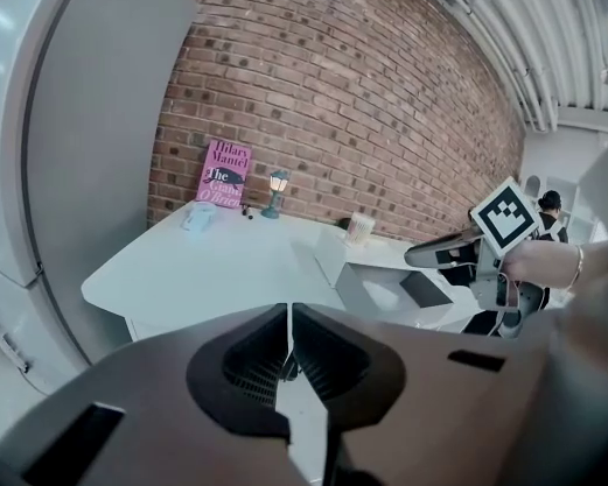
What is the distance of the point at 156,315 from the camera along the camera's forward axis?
0.176 metres

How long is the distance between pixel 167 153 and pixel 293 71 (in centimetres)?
61.3

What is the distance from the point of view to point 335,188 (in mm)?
788

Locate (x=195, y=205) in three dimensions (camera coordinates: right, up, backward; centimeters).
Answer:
(-30.1, 9.9, -42.8)

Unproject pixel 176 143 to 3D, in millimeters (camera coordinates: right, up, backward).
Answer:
(-497, 381, -521)

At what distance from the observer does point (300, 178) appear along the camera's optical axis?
725 millimetres

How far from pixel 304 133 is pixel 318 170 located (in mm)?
171

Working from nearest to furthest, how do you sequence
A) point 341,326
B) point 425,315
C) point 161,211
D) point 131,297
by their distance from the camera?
point 341,326 < point 131,297 < point 425,315 < point 161,211

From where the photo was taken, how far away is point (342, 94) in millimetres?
602

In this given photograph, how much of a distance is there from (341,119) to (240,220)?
60.5 centimetres

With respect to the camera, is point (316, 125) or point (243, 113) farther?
point (316, 125)

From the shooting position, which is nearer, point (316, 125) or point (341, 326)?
point (341, 326)

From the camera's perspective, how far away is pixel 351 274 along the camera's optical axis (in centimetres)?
31.8

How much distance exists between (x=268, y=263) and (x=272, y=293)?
3.58 inches

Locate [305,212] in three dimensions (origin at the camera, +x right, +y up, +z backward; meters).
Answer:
(0.006, 0.139, -0.801)

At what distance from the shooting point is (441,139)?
32.51 inches

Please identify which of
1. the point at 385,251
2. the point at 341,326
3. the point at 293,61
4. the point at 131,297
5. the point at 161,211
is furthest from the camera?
the point at 161,211

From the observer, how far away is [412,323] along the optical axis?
0.284 m

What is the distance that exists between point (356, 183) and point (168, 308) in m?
0.838

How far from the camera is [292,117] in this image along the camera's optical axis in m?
0.599

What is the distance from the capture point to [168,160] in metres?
0.538

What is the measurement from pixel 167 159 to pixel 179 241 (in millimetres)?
481

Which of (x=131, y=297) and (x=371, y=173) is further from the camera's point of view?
(x=371, y=173)
